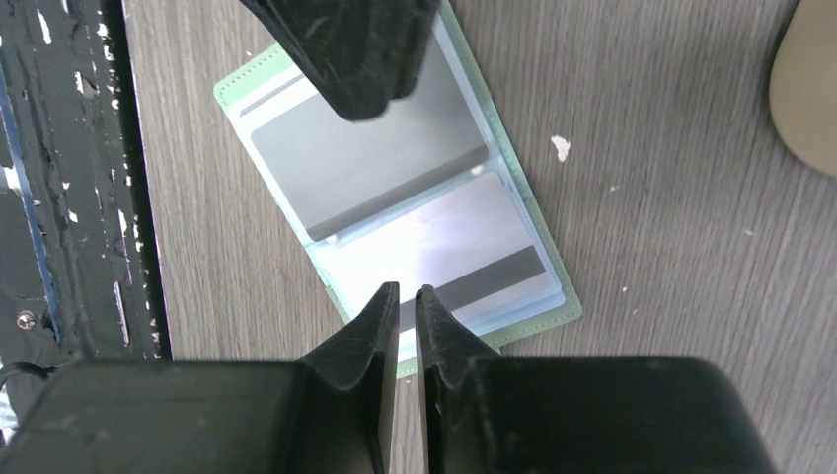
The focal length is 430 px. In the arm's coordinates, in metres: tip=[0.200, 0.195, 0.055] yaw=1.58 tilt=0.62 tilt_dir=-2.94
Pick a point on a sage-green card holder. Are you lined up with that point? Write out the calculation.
Sage-green card holder: at (402, 193)
Going straight down, the gripper lands at: (418, 258)
Gap right in the picture: about -0.008 m
Gap up in the picture: about 0.028 m
Picture right, in the arm's axes = (cos(yaw), sin(yaw)) = (cos(1.58), sin(1.58)) = (-0.009, 1.000)
Picture up, in the arm's axes = (-sin(yaw), cos(yaw)) = (-1.000, -0.009)
Move = gap right * picture right + gap up * picture up = -0.008 * (-0.009, 1.000) + 0.028 * (-1.000, -0.009) = (-0.028, -0.008) m
Target = tip + move = (0.200, 0.195) + (-0.028, -0.008) = (0.172, 0.187) m
Length of the move = sqrt((-0.028)^2 + (-0.008)^2) = 0.029 m
Lined up (within 0.02 m)? 0.029 >= 0.02, so no
